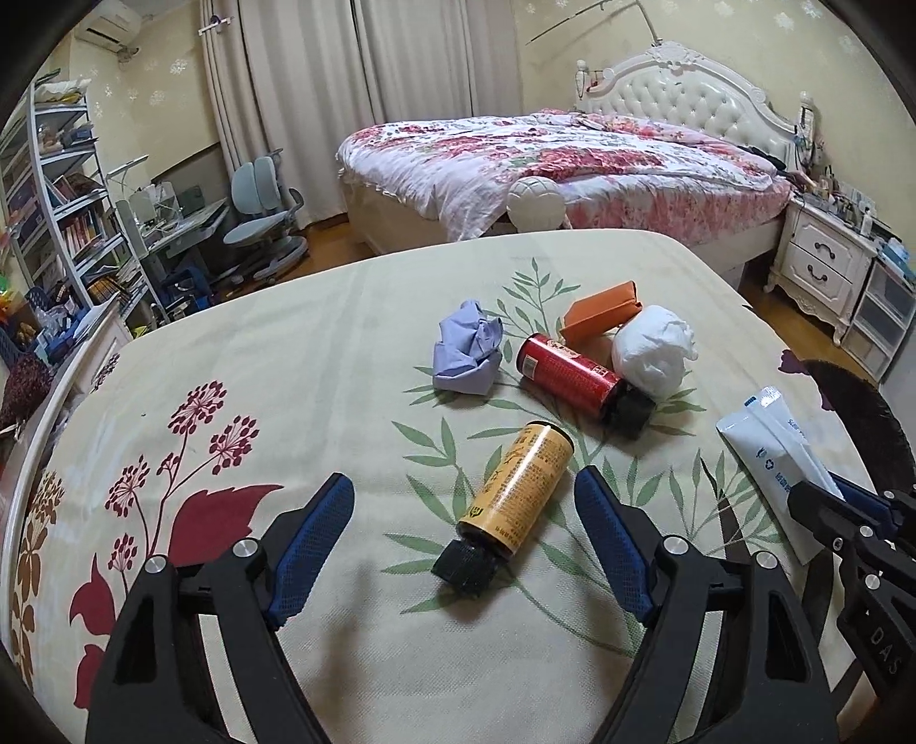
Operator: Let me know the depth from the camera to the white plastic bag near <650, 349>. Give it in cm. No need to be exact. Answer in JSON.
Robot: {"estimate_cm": 13}
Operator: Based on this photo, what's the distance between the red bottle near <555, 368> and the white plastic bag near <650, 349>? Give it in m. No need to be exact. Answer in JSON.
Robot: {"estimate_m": 0.05}
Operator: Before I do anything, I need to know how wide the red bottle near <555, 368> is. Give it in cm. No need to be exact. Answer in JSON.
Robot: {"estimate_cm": 2}
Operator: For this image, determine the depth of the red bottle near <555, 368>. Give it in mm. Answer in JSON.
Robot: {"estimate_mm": 159}
